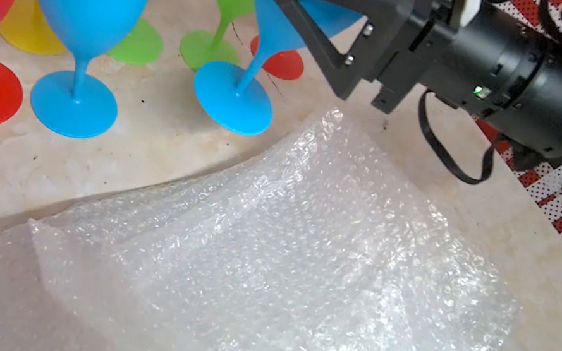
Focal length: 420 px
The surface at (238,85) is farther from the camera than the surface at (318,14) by 10.6 cm.
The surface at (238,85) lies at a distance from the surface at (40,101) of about 17.7 cm.
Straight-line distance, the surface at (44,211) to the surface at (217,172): 16.1 cm.
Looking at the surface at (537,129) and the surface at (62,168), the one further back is the surface at (62,168).
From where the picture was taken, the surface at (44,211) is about 30.6 cm away.
